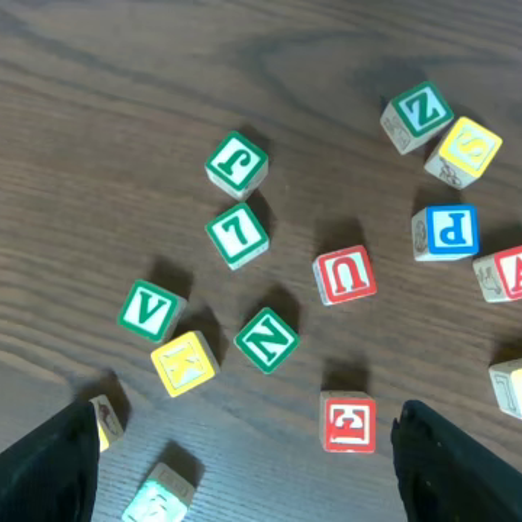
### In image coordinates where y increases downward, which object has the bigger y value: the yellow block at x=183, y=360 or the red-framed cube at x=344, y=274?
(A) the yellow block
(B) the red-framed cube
(A)

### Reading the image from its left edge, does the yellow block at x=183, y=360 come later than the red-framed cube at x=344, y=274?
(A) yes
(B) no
(B)

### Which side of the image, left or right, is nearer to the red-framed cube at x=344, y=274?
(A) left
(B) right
(B)

